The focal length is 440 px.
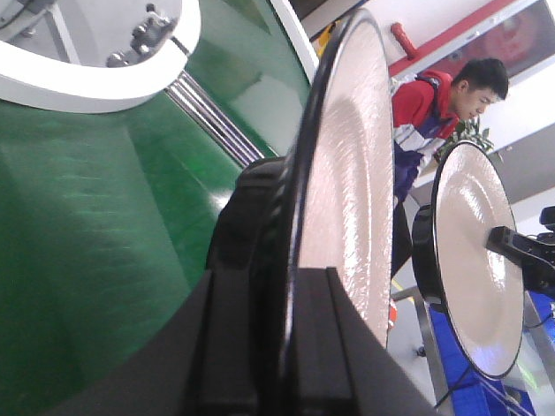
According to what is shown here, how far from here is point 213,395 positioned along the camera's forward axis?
75 mm

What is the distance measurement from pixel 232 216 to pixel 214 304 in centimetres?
5.8

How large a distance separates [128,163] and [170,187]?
0.062 m

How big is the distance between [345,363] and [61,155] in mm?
425

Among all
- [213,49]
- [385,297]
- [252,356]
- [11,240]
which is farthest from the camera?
[213,49]

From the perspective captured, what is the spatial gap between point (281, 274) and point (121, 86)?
0.462 m

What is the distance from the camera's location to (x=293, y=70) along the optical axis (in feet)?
3.738

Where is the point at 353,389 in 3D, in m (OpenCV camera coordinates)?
(0.013, 0.030, 0.075)

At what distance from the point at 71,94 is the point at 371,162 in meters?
0.327

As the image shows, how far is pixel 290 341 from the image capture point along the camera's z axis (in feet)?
0.295

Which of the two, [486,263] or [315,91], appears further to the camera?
[486,263]

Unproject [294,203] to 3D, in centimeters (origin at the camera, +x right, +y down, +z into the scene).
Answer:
(0.4, -0.1, 10.0)

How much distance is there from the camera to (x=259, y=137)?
2.675 feet

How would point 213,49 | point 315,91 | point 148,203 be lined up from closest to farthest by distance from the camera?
1. point 315,91
2. point 148,203
3. point 213,49

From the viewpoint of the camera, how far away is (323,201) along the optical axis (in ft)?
0.678

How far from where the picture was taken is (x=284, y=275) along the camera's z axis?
0.096 metres

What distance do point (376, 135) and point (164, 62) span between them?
436 millimetres

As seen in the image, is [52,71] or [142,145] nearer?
[52,71]

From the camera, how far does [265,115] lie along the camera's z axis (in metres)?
0.878

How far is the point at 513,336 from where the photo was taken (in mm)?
466

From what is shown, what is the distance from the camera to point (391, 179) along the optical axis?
0.863 ft

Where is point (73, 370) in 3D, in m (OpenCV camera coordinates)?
(-0.163, 0.130, 0.354)
